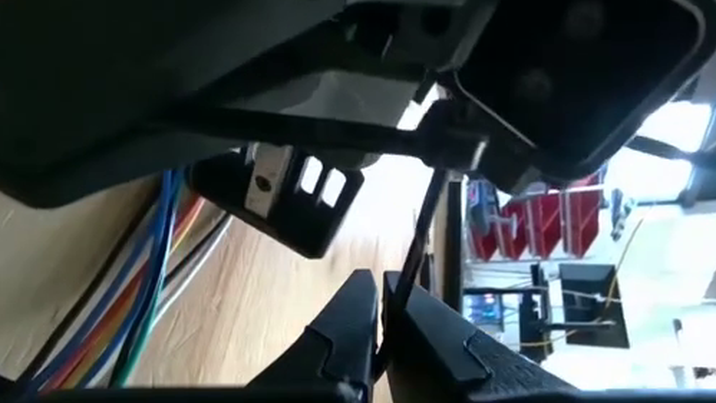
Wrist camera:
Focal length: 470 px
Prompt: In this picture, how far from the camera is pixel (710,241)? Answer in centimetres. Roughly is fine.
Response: I'd say 332 centimetres.

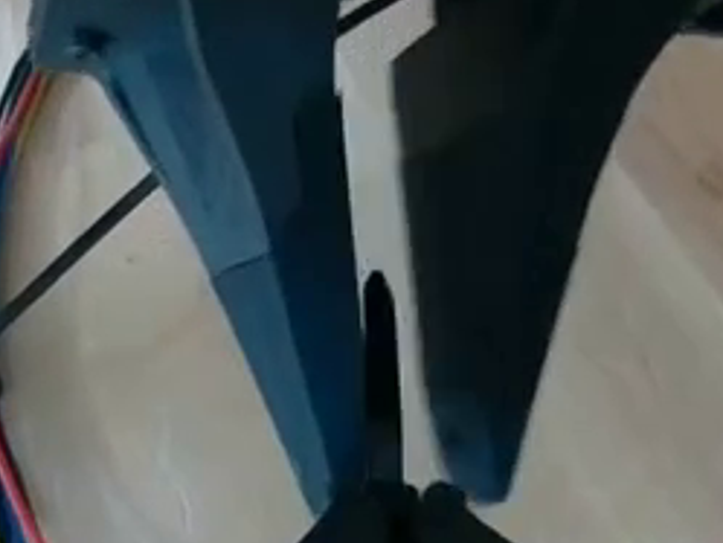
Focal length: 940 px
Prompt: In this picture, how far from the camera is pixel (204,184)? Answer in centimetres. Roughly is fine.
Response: I'd say 12 centimetres.

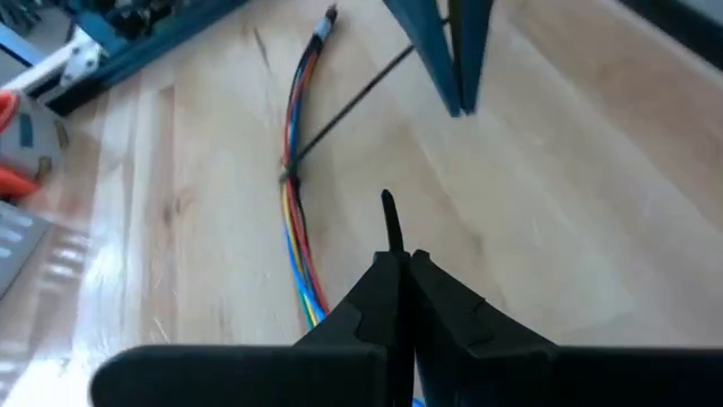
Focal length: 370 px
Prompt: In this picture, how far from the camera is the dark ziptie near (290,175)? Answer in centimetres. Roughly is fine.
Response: I'd say 24 centimetres.

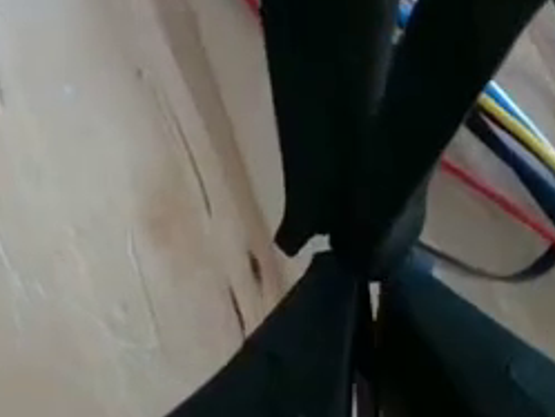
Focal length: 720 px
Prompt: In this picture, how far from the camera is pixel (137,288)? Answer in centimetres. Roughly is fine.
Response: I'd say 17 centimetres.

